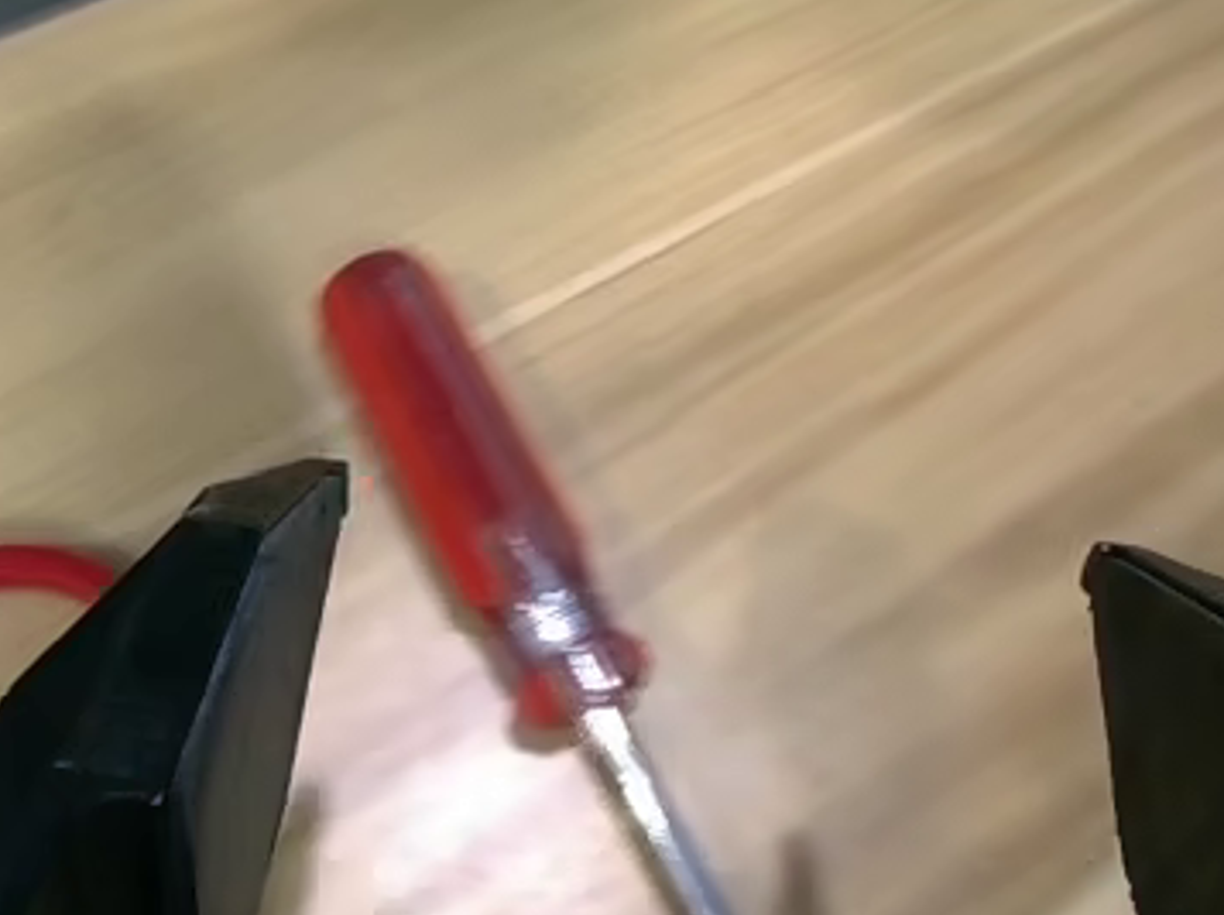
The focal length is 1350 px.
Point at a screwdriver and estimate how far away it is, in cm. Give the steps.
Position in the image: (498, 529)
Opposite edges: (495, 644), (597, 589)
Span in pixels = √((597 − 495)² + (644 − 589)²) = 116 px
Physical span ≈ 1.9 cm
Depth = focal length × physical span / span in pixels = 1350 × 1.9 / 116 = 22.1 cm
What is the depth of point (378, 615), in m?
0.228
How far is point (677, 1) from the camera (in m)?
0.282
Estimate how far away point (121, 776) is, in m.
0.079
